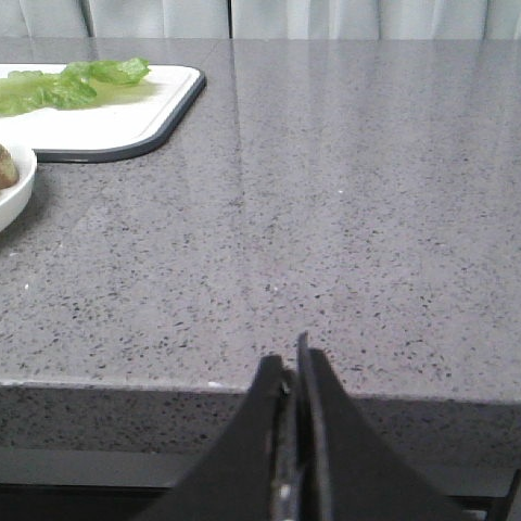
Operator: Required end-effector translation to the lettuce leaf near (28, 91)? Reply in plain English.
Robot: The three-part move needed to put the fingertips on the lettuce leaf near (28, 91) is 21.9 cm to the left, 3.5 cm up and 36.8 cm forward.
